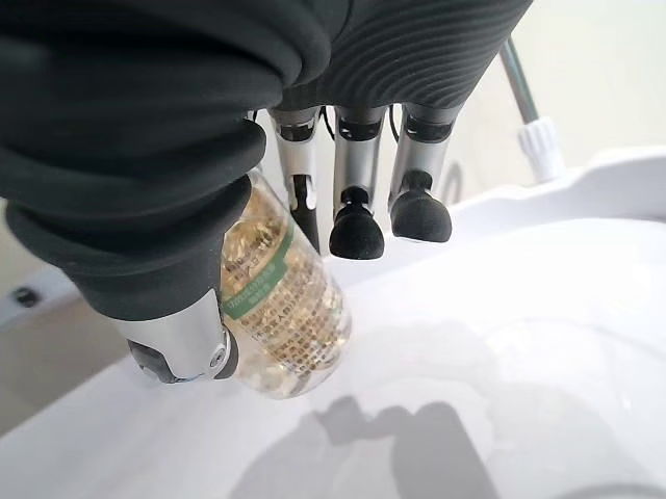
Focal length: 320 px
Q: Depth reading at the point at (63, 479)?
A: approx. 27.5 cm
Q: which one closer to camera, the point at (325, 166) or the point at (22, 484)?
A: the point at (22, 484)
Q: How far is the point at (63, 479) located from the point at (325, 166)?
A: approx. 53.1 cm
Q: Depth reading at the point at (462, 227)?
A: approx. 38.4 cm
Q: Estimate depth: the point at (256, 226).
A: approx. 11.7 cm
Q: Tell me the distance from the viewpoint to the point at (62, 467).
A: approx. 28.2 cm
